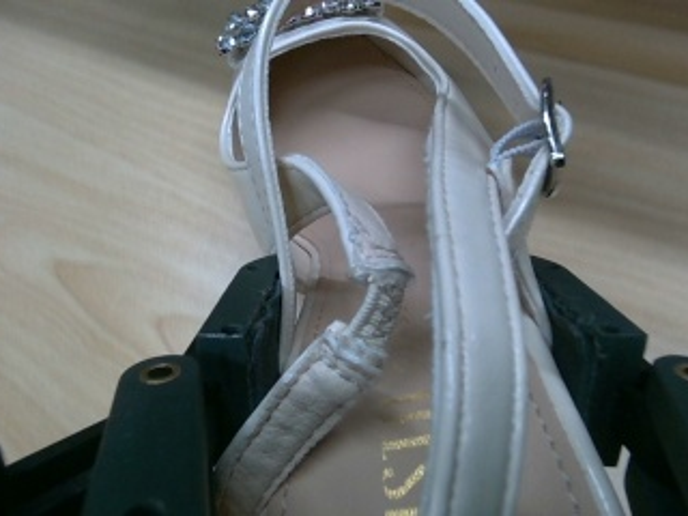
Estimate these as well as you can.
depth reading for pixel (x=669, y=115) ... 18.4 centimeters.
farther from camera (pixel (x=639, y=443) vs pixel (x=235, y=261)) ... Pixel (x=235, y=261).
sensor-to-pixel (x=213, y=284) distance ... 17.5 centimeters.
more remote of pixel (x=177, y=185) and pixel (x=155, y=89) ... Pixel (x=155, y=89).
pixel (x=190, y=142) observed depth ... 21.5 centimeters.
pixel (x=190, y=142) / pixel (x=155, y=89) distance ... 4.8 centimeters.
